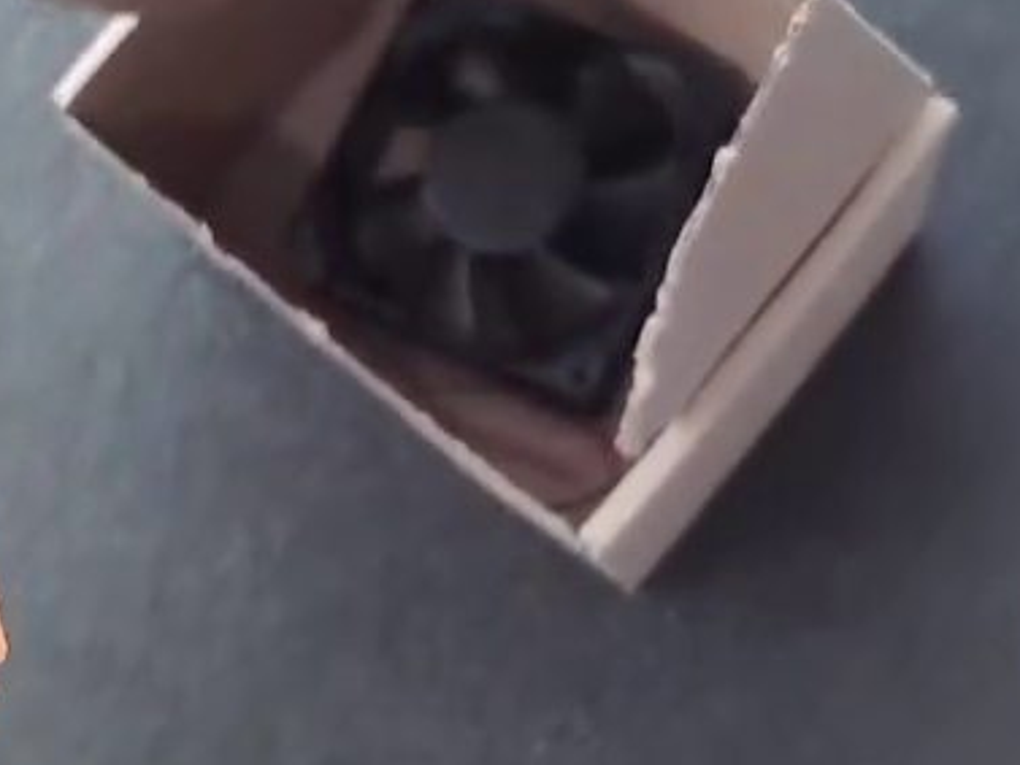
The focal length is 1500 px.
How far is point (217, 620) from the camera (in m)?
0.399
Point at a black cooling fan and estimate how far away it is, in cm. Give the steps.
Position in the image: (507, 187)
Endpoints: (440, 349), (581, 27)
Size in the image = √((581 − 440)² + (349 − 27)²) = 352 px
Real size ≈ 9.5 cm
Depth = focal length × real size / size in the image = 1500 × 9.5 / 352 = 40.5 cm
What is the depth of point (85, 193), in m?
0.444
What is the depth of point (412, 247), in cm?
40.3
